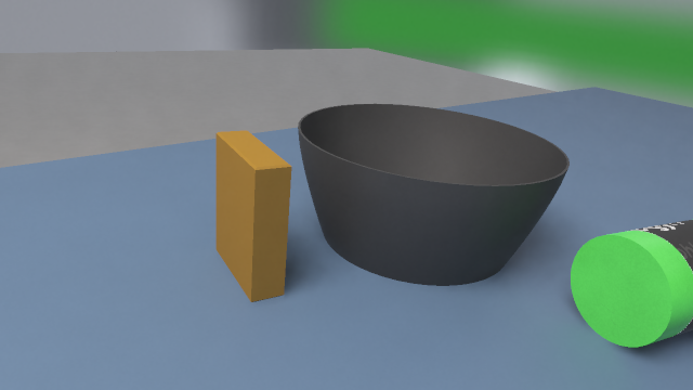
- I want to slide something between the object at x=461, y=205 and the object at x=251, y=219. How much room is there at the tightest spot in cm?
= 2.3
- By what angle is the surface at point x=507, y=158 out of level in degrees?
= 75
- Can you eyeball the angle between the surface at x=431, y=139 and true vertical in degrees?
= 15
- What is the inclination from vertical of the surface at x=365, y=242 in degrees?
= 19
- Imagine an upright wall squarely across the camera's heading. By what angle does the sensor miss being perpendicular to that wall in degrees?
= 67
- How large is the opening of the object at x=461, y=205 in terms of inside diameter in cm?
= 13.2
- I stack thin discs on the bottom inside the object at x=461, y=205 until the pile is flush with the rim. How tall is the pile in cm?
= 5.4
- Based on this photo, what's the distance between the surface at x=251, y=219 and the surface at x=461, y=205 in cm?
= 8.3
